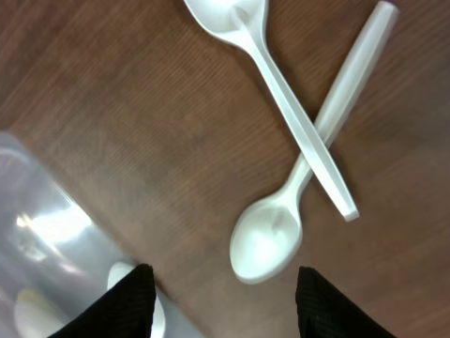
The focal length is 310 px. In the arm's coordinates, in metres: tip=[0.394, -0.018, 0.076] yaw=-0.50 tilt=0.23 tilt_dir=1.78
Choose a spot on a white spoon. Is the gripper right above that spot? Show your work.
White spoon: pixel (268, 231)
Going straight down, the gripper lands at: (248, 190)
Offset right in the image: about 0.013 m
Offset up in the image: about -0.024 m
Image right, in the arm's axes = (cos(yaw), sin(yaw)) = (cos(-0.50), sin(-0.50)) = (0.878, -0.479)
Image up, in the arm's axes = (-sin(yaw), cos(yaw)) = (0.479, 0.878)
Move = offset right * image right + offset up * image up = 0.013 * (0.878, -0.479) + (-0.024) * (0.479, 0.878) = (0.000, -0.027) m
New position = tip + move = (0.394, -0.018) + (0.000, -0.027) = (0.394, -0.045) m
Length of the move = sqrt(0.000^2 + (-0.027)^2) = 0.027 m
Lined up (within 0.02 m)? 0.027 >= 0.02, so no
